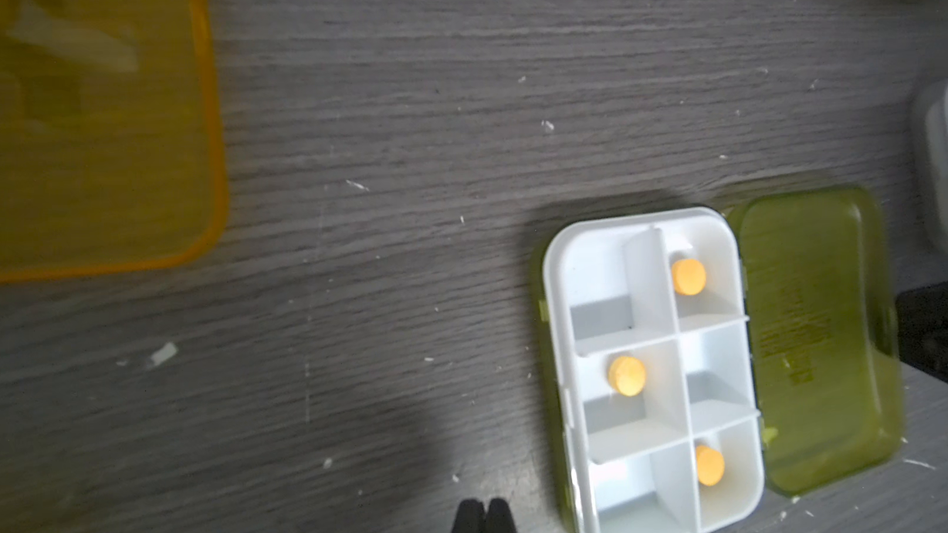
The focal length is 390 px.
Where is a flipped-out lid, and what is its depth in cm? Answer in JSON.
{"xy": [811, 236], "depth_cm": 15.1}
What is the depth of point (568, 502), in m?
0.12
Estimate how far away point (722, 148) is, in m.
0.14
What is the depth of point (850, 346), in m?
0.16
